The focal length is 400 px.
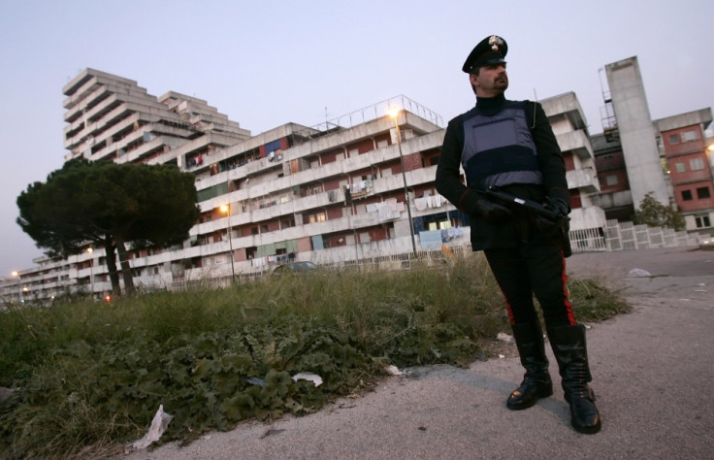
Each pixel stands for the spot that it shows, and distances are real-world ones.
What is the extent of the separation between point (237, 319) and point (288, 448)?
6.80 ft

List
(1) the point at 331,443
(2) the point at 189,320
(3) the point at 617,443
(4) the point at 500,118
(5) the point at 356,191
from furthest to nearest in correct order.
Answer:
(5) the point at 356,191, (2) the point at 189,320, (4) the point at 500,118, (1) the point at 331,443, (3) the point at 617,443

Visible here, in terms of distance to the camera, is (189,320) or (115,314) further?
(115,314)

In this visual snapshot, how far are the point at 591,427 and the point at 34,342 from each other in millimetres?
4612

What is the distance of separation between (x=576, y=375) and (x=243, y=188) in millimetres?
48654

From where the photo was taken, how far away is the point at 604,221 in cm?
3056

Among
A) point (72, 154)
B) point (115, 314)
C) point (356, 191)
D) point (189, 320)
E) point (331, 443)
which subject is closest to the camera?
point (331, 443)

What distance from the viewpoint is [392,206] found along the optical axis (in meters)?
36.5

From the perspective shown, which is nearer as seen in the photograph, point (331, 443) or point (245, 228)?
point (331, 443)

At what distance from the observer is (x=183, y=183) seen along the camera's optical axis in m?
29.2

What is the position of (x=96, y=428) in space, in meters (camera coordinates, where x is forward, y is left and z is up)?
(2.47, 1.62, -1.23)

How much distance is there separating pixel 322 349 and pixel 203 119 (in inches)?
2988

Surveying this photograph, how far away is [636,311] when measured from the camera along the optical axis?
4.71 m

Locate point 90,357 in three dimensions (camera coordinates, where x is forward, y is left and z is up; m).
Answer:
(3.28, 2.20, -1.05)

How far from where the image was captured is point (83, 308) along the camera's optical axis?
5594mm

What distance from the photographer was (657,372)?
2543 mm

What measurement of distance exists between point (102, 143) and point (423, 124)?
196 feet

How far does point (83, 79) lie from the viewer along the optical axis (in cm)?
7244

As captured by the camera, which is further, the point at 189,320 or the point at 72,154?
the point at 72,154

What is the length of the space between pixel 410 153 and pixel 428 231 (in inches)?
296

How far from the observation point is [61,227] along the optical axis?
25828 millimetres

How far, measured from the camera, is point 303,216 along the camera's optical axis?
43094 millimetres

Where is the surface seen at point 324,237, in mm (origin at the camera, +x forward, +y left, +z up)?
(41344, 3384, -758)
